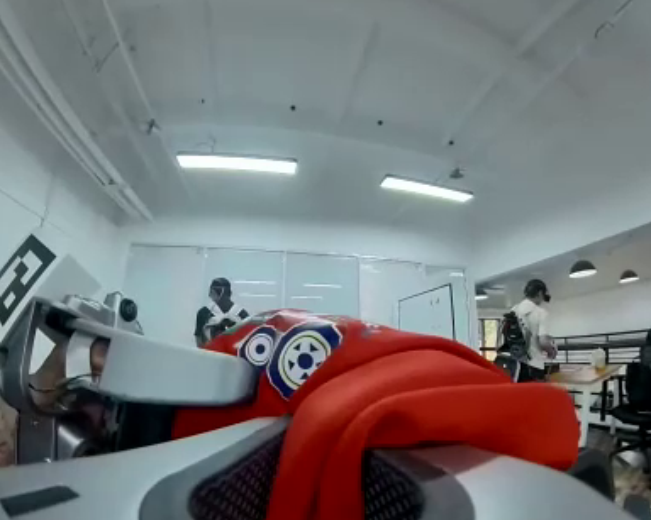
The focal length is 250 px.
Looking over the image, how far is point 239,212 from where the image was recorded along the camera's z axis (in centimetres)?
372.2

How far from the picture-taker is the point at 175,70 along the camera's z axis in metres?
2.251

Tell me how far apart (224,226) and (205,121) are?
58.11 inches

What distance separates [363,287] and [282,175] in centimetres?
206.8

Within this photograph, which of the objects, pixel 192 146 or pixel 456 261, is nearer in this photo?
pixel 192 146

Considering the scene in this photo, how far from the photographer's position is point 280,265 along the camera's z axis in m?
3.638

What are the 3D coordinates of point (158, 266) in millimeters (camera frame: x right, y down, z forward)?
(-2353, 56, 3206)

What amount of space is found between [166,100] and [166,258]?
82.23 inches

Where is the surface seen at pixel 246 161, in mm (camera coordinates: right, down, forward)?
(-795, -1021, 2499)

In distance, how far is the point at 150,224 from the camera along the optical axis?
334.7cm

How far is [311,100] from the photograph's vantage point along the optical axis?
2.837 m

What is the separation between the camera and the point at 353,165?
12.139 ft

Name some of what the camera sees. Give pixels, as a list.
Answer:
- shirt (316,507)

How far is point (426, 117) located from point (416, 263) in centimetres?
222.2

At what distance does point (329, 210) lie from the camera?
4.069m

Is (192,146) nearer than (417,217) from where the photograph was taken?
Yes

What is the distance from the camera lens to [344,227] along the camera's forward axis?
405.0 centimetres
